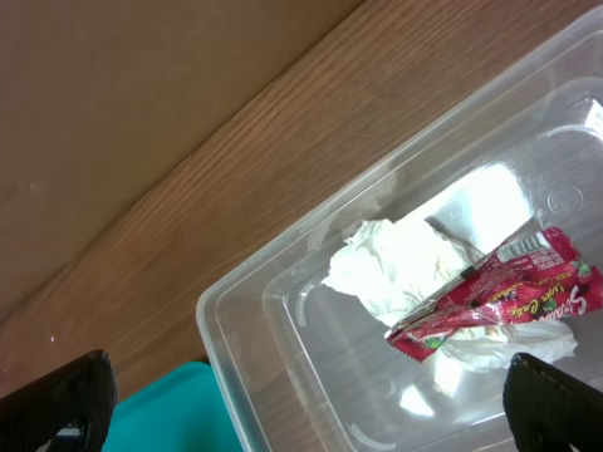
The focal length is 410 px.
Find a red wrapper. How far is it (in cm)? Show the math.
Location: (533, 283)
Opposite edges: (394, 328), (587, 263)
Span in pixels = √((587 − 394)² + (328 − 263)²) = 204 px
True span ≈ 12.4 cm
Distance from the camera = focal length × true span / span in pixels = 410 × 12.4 / 204 = 24.9 cm
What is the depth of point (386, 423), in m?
0.330
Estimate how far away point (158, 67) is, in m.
0.333
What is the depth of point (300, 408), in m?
0.370
